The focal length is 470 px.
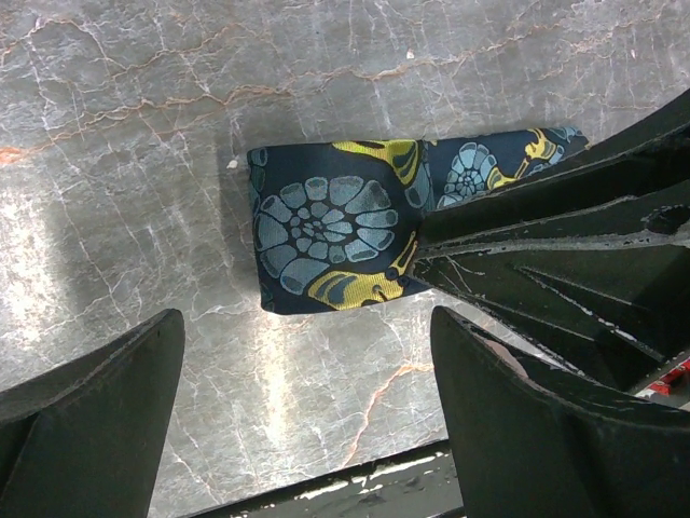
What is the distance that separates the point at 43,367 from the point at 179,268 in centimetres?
6.6

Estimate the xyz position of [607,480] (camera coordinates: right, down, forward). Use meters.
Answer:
(0.034, 0.029, 0.063)

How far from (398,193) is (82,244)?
0.125 metres

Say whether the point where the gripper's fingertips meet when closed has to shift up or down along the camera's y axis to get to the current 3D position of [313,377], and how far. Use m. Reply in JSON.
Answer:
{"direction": "down", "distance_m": 0.040}

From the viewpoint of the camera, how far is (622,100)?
1.011 feet

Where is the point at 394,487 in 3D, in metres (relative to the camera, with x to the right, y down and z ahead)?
(0.027, 0.129, 0.264)

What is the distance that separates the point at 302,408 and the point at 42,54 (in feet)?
0.618

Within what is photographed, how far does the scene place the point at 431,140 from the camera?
24.6 centimetres

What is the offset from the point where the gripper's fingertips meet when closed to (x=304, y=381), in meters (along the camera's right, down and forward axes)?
(-0.007, 0.042, 0.082)

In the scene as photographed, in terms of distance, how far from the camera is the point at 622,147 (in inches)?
5.69

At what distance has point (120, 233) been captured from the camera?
0.604 ft

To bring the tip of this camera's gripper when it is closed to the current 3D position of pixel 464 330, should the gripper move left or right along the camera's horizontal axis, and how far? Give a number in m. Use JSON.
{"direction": "right", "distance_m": 0.043}

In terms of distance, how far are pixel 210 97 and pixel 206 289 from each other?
8.3 cm

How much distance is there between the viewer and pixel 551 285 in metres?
0.149

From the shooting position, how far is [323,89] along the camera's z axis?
216 mm

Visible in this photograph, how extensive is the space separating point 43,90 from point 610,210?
0.638 feet

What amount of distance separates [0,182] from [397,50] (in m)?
0.183

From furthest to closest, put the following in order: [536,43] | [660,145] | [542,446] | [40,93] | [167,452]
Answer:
[536,43]
[167,452]
[40,93]
[660,145]
[542,446]

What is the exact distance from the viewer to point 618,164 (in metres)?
0.143

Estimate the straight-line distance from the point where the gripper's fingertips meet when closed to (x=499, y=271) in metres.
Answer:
0.065

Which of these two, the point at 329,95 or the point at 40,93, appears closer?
the point at 40,93

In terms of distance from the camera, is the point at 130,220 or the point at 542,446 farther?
the point at 130,220

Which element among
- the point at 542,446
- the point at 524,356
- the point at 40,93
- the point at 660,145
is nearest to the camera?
the point at 542,446

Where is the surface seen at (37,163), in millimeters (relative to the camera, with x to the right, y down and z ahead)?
(-117, -36, 168)

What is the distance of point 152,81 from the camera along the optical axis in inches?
7.19

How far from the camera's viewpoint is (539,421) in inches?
3.15

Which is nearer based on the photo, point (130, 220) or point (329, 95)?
point (130, 220)
